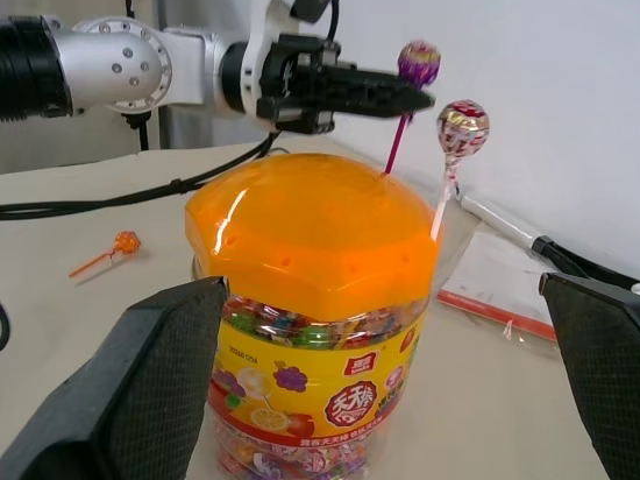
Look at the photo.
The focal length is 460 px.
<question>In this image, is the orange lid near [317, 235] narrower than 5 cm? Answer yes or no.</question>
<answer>no</answer>
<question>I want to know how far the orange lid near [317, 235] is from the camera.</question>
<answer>21.5 cm</answer>
